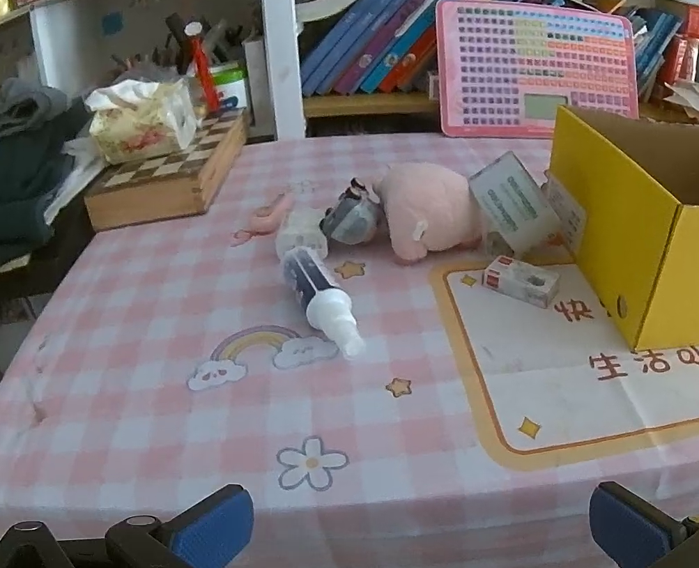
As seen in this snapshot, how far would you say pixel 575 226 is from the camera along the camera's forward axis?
0.422 meters

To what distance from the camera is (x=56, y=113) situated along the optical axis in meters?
0.619

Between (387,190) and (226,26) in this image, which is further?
(226,26)

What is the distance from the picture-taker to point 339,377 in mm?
332

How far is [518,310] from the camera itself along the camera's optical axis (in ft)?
1.233

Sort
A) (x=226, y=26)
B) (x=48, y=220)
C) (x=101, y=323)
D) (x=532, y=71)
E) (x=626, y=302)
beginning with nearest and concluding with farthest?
(x=626, y=302), (x=101, y=323), (x=48, y=220), (x=532, y=71), (x=226, y=26)

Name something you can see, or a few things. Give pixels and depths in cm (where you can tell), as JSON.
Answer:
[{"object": "table", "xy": [143, 412], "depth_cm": 31.9}, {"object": "pink plush", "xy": [429, 213], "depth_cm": 40.1}, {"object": "spray bottle", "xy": [314, 279], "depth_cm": 37.1}, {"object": "clear pack", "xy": [513, 206]}, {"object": "pink clip", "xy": [269, 217], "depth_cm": 50.5}, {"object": "small carton", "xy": [521, 281], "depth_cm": 38.3}]

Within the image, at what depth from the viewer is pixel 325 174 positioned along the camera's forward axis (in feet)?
2.030

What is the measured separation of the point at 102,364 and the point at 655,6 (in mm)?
1062

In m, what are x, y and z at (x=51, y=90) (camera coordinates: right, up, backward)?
(-0.434, 0.292, -0.627)

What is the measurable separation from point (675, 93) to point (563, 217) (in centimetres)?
50.1

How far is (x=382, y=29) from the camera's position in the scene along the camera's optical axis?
2.429 feet

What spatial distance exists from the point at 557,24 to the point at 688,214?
1.841 ft

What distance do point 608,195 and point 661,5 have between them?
0.743 meters

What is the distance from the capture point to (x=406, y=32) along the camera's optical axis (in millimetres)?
740

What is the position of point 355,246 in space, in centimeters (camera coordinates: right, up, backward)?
(0.5, 3.4, -46.9)

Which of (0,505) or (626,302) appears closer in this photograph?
(0,505)

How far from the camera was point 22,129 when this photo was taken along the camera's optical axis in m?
0.584
